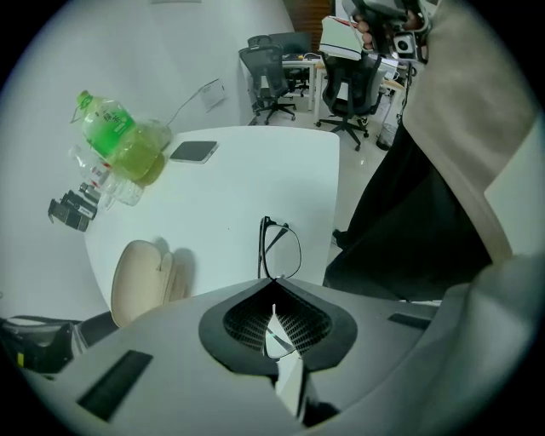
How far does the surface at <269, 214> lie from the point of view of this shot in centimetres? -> roughly 19.5 cm
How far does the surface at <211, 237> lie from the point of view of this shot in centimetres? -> roughly 19.2 cm
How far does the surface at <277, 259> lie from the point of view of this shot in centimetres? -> roughly 16.7 cm
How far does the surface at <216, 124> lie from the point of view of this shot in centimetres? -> roughly 104.4 cm
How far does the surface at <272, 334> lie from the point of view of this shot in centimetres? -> roughly 12.9 cm
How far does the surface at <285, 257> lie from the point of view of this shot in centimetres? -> roughly 16.7 cm
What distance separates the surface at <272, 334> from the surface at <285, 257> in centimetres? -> roughly 10.3 cm
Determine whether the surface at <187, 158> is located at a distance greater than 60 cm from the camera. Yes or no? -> no
